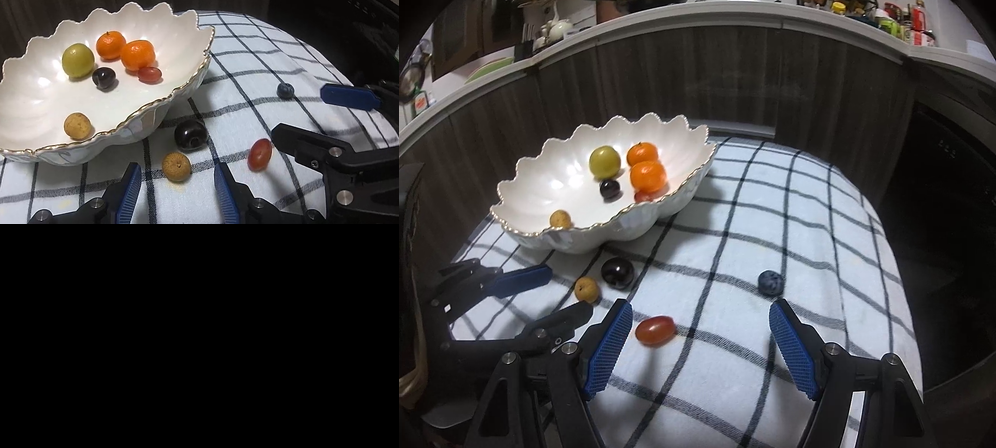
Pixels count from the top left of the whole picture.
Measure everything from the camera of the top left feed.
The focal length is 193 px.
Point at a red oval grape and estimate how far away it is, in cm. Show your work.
Location: (149, 74)
Edges: (136, 75), (162, 75)
Apparent span = 162 - 136 = 26 px
Actual span: about 3.0 cm
Depth = focal length * actual span / apparent span = 193 * 3.0 / 26 = 22.3 cm
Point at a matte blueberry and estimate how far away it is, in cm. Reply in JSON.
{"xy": [285, 90], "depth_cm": 19.0}
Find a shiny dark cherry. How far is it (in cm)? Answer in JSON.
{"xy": [104, 78], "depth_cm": 20.8}
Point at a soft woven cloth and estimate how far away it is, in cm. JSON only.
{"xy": [242, 61], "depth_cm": 24.9}
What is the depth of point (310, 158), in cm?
7.7
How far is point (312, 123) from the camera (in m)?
0.17
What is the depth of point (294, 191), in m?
0.13
